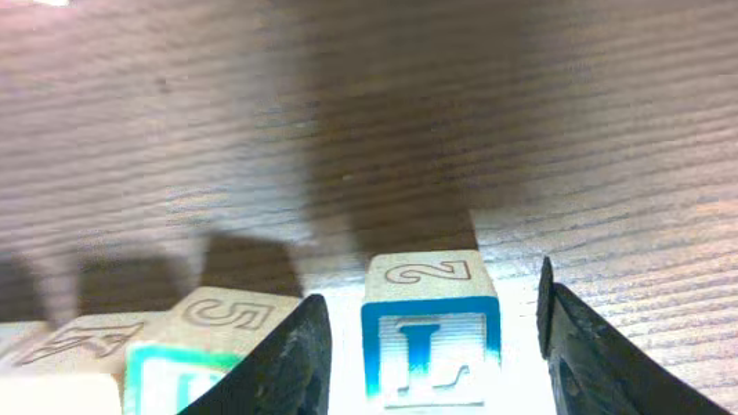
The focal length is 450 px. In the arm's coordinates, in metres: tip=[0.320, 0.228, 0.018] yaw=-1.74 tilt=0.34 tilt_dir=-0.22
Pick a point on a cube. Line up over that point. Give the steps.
Cube: at (429, 313)
Spot straight below the gripper: (425, 331)
Gap right in the picture ≈ 0.001 m
Gap up in the picture ≈ 0.004 m
Picture right, in the arm's axes = (cos(yaw), sin(yaw)) = (cos(-1.74), sin(-1.74)) = (-0.168, -0.986)
Picture up, in the arm's axes = (-sin(yaw), cos(yaw)) = (0.986, -0.168)
Move = gap right × picture right + gap up × picture up = 0.001 × (-0.168, -0.986) + 0.004 × (0.986, -0.168) = (0.004, -0.002) m
New position = tip + move = (0.320, 0.228) + (0.004, -0.002) = (0.324, 0.226) m
Length of the move = √(0.004² + (-0.002)²) = 0.004 m
Lined up already (within 0.02 m)? 0.004 < 0.02, so yes
